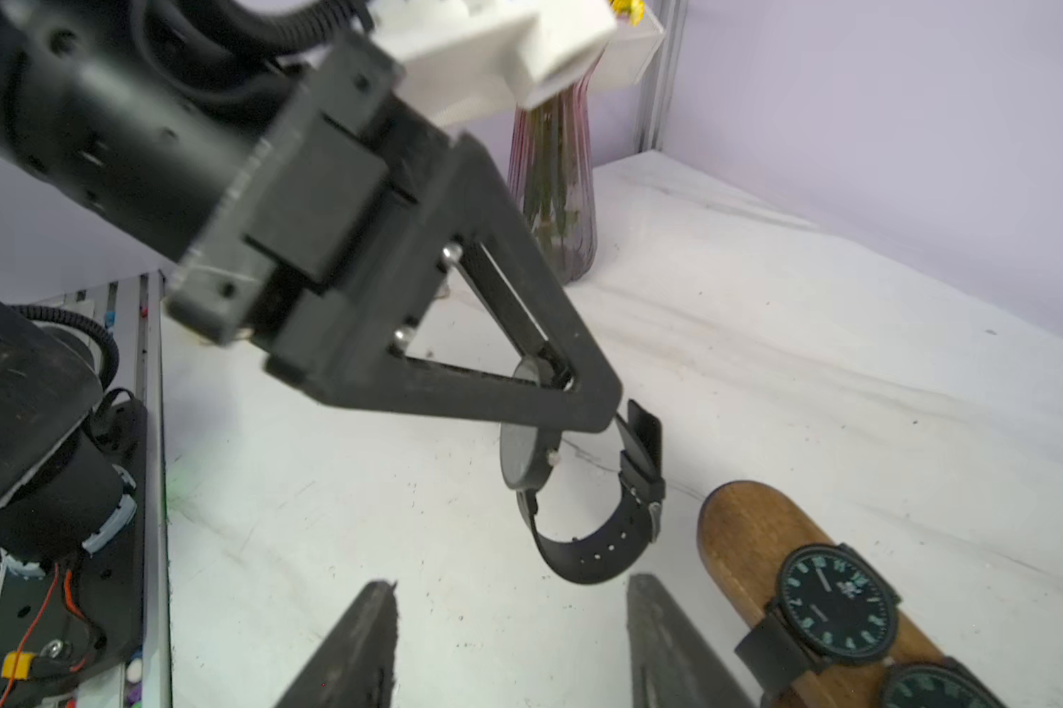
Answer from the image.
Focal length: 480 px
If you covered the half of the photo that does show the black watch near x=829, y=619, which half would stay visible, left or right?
Left.
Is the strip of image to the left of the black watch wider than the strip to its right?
Yes.
